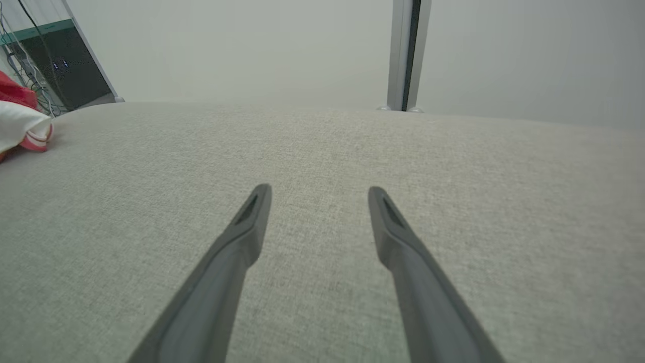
Between point column 270, row 77 and point column 497, row 217, the nearer to the camera turns out to be point column 497, row 217.
Of point column 117, row 50 and point column 516, row 254, the lower depth value goes to point column 516, row 254.
The camera is separated from point column 262, row 288 by 0.122 m.
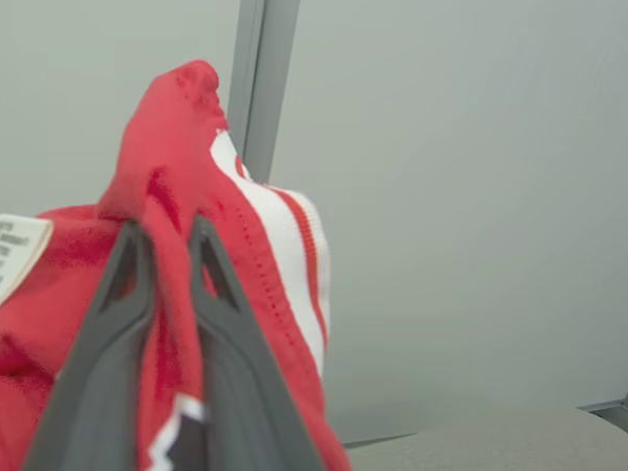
Between point column 77, row 129 and point column 399, row 337, the nearer to the camera turns out to be point column 77, row 129.
Of point column 114, row 120 and point column 414, row 228, the lower depth value goes to point column 114, row 120.
The camera is separated from point column 146, row 66 by 0.523 m.
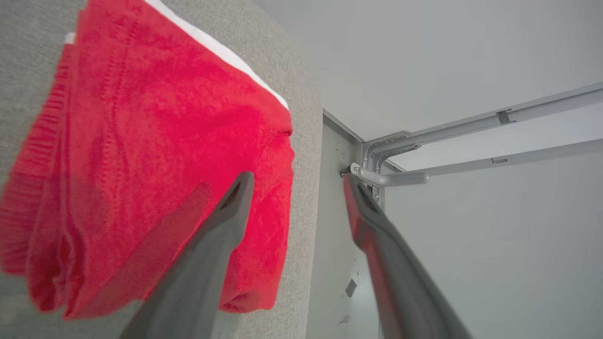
Between point column 317, row 63 and point column 379, row 249, the nearer to the camera turns out to be point column 379, row 249.
Of point column 56, row 15 and point column 345, row 97, the lower depth value goes to point column 56, row 15.
The camera is separated from point column 556, row 46 by 0.428 m.
